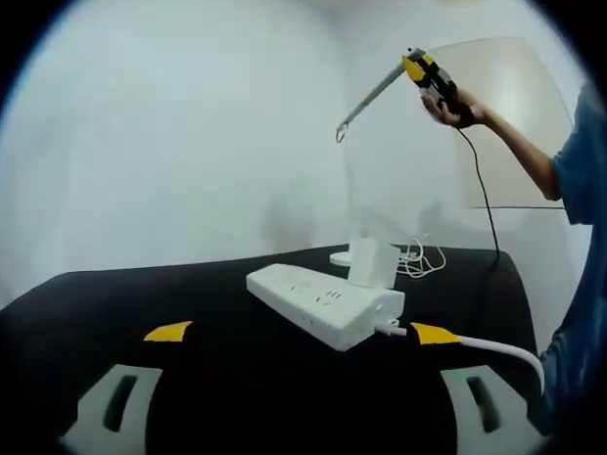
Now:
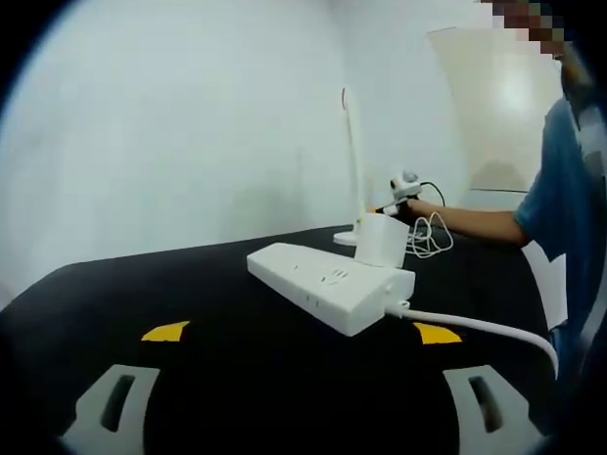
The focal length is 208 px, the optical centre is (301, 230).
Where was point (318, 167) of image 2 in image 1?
[317, 187]
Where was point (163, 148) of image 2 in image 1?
[170, 161]
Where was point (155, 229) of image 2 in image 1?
[158, 242]
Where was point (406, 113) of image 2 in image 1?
[402, 135]
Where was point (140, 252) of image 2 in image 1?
[142, 265]
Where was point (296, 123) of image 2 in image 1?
[297, 143]
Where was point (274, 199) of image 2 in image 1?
[276, 217]
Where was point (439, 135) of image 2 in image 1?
[433, 156]
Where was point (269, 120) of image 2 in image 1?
[272, 140]
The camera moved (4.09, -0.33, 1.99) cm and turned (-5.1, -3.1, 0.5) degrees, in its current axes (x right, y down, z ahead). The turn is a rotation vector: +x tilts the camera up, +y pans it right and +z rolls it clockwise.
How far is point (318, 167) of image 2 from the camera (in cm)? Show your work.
Match in image 1: (317, 187)
Lens distortion: small
Without the rotation = (317, 187) rotated by (5.1, 3.1, -0.5) degrees = (328, 167)
Shift in x = 328 - 318 = 10 px
Pixels from centre = 328 - 301 = 27 px
Depth = (focal length * move right - pixels from centre * move ahead) / shift = (208 * 4.09 - 27 * 1.99) / 10 = (850.72 - 53.73) / 10 = 796.99 / 10 = 79.7 cm
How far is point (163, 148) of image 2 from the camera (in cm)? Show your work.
Match in image 1: (170, 161)
Lens distortion: too large to triangulate
Depth by eye: about 46.3 cm
